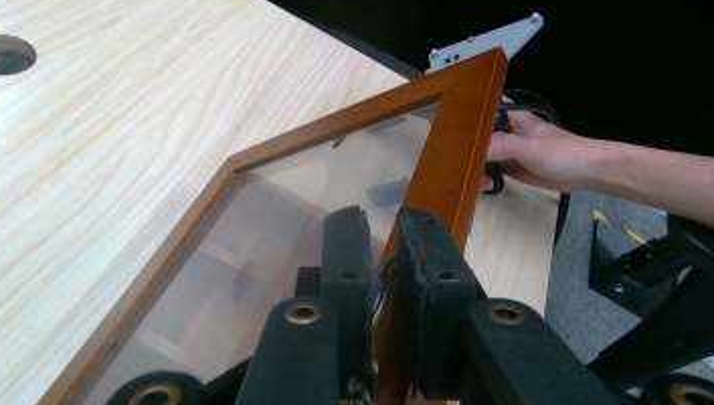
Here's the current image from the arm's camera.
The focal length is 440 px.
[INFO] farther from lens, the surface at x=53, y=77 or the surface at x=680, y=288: The surface at x=680, y=288.
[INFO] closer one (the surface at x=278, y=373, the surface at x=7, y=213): The surface at x=278, y=373.
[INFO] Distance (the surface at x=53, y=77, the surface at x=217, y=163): 155 mm.
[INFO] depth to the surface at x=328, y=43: 514 mm.
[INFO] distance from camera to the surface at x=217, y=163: 370 mm.
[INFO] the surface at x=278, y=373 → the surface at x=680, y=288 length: 523 mm.
